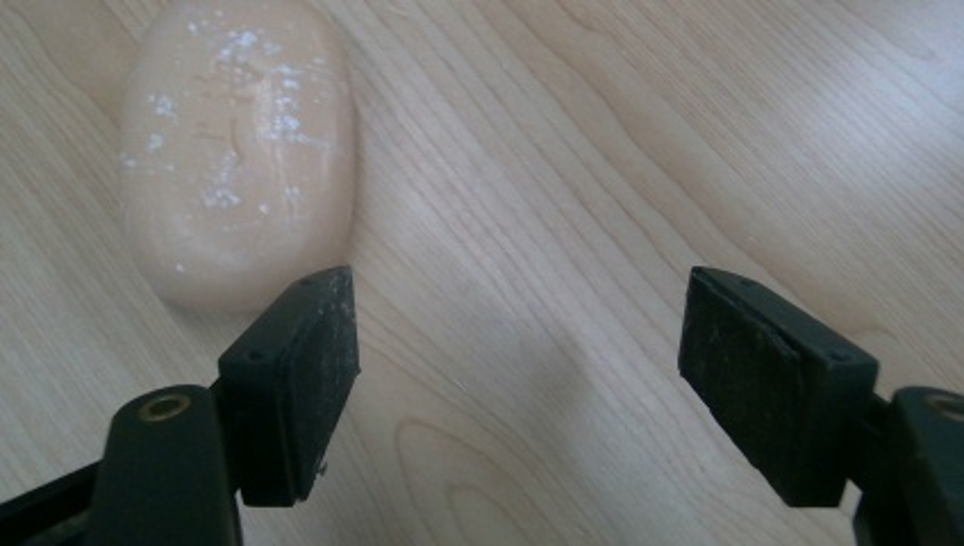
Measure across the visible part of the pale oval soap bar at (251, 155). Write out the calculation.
Real size: about 5.5 cm
Edges: (121, 155), (353, 155)
Size in the image = 353 - 121 = 232 px
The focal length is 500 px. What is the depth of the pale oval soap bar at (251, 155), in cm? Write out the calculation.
Distance = focal length * real size / size in the image = 500 * 5.5 / 232 = 11.9 cm
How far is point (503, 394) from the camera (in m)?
0.14
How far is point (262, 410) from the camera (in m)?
0.07
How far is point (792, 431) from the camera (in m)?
0.07
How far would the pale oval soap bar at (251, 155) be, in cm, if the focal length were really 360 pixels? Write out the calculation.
Distance = focal length * real size / size in the image = 360 * 5.5 / 232 = 8.5 cm
